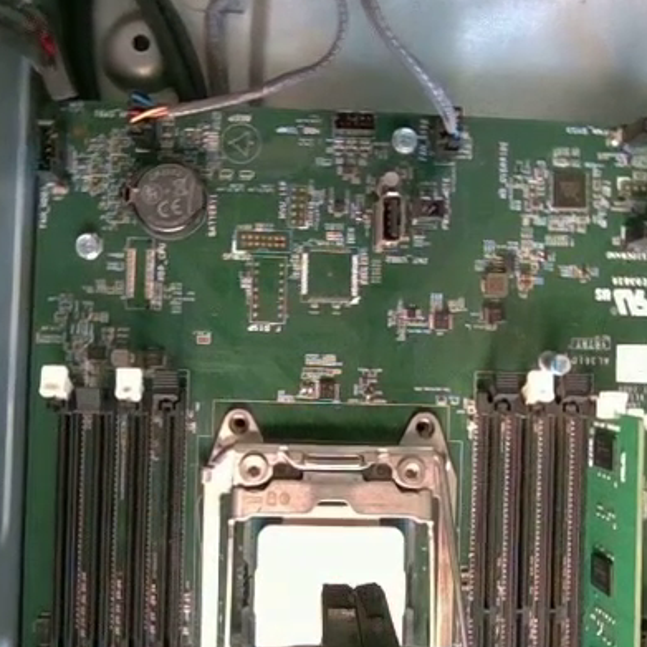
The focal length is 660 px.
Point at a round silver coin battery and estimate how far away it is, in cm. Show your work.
Location: (167, 194)
Edge pixels: (128, 201), (206, 201)
Span in pixels = 206 − 128 = 78 px
True span ≈ 2.3 cm
Distance = focal length × true span ÷ span in pixels = 660 × 2.3 ÷ 78 = 19.5 cm
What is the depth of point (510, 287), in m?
0.20
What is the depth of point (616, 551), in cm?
17.8
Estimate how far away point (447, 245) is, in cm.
20.1
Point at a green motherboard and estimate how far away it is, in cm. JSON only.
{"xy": [333, 273], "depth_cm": 19.9}
